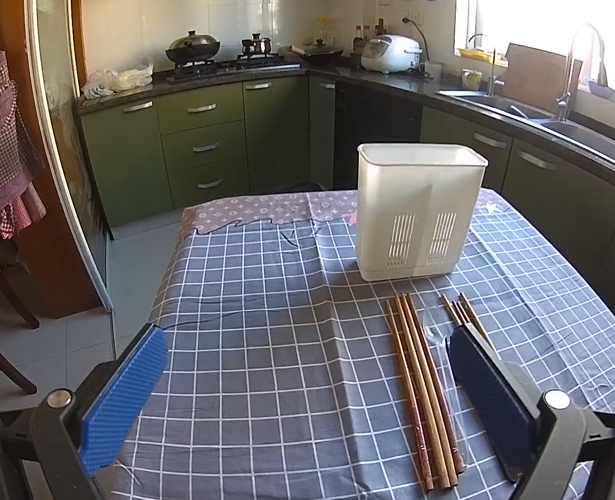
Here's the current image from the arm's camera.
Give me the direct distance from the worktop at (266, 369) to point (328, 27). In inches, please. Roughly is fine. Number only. 98
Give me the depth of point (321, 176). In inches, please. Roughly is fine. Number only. 81
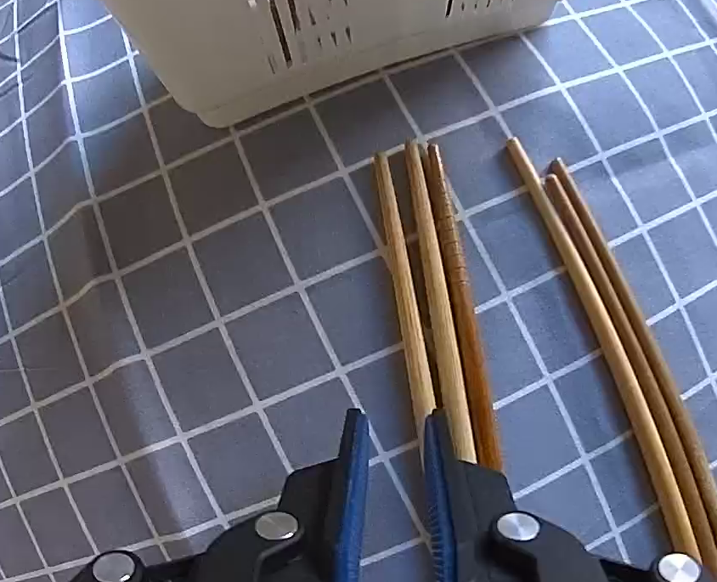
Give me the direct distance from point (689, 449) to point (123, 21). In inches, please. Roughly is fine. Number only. 8
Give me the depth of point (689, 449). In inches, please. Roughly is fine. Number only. 5
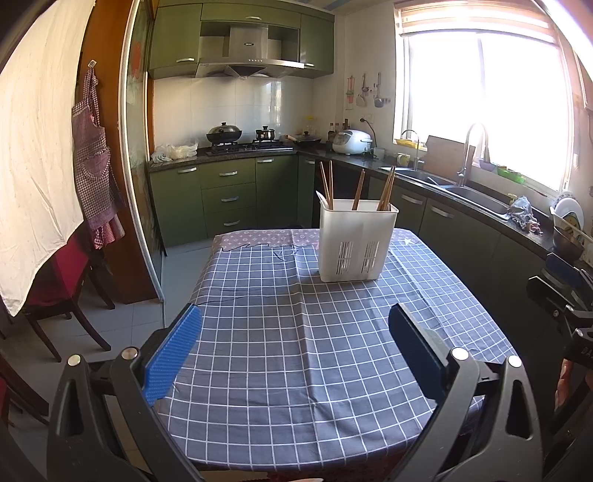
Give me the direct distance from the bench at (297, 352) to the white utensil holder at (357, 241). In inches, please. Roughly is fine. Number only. 9
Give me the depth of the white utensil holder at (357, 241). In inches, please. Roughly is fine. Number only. 16
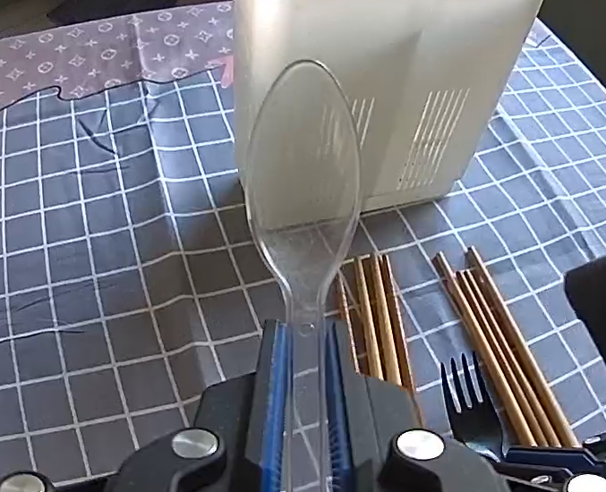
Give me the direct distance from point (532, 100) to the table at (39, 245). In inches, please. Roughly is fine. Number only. 15
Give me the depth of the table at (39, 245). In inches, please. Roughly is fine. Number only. 12
